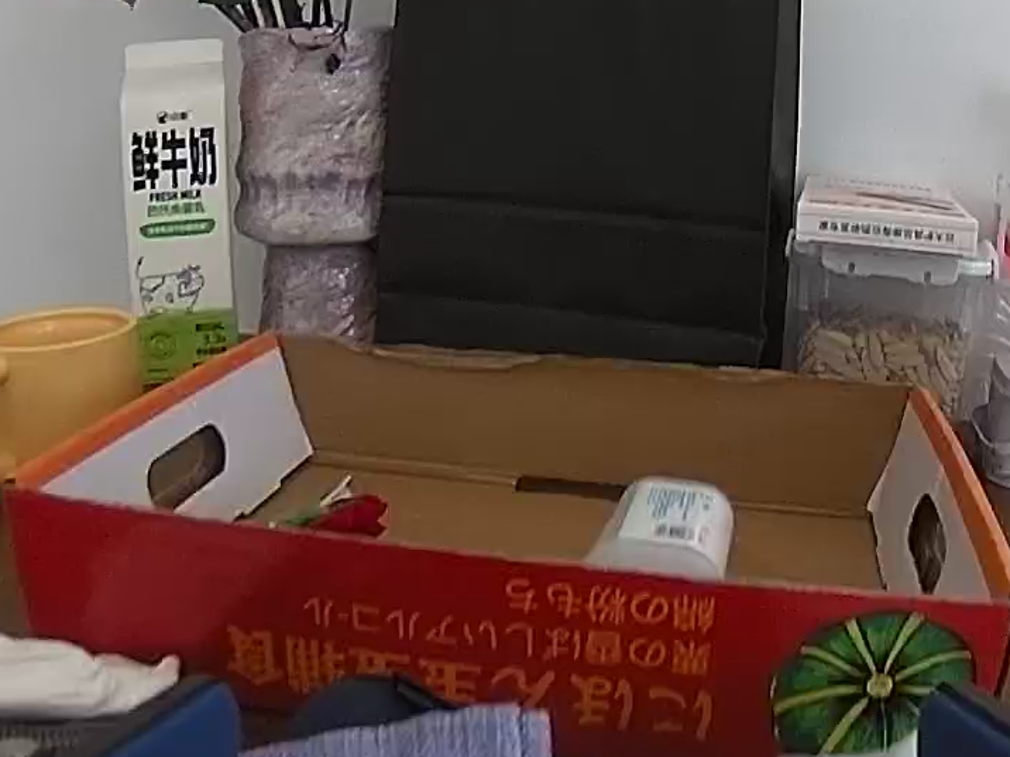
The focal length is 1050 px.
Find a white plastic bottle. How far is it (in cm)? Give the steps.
Location: (666, 526)
Edge pixels: (609, 521), (732, 533)
Apparent size = sqrt((732 - 609)^2 + (533 - 521)^2) = 124 px
True size: about 4.1 cm
Distance = focal length * true size / apparent size = 1050 * 4.1 / 124 = 34.7 cm
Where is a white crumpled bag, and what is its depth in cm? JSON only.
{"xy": [10, 678], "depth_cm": 23.7}
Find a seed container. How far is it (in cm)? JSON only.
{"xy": [885, 298], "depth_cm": 57.3}
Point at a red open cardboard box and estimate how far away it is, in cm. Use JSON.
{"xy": [511, 650], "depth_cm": 30.5}
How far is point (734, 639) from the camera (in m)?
0.291
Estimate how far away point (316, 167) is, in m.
0.669
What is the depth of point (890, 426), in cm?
49.3
